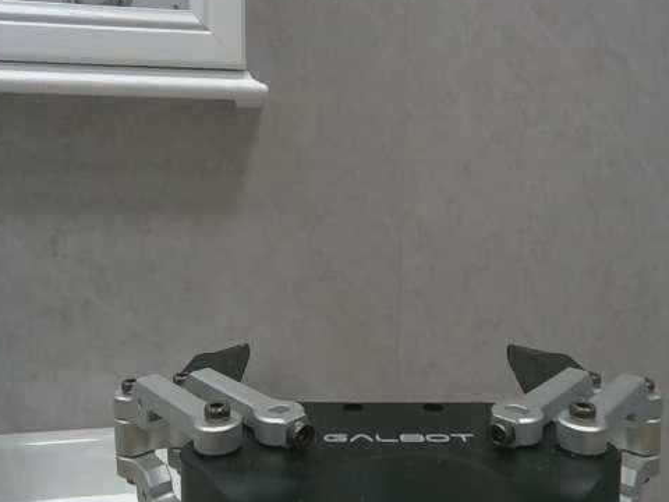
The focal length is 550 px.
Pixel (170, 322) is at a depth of 63 centimeters.
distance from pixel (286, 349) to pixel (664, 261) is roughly 51 centimeters
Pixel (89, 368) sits 62 centimeters from the camera.
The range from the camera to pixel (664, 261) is 70 centimeters.
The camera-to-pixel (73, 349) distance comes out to 61 centimeters.
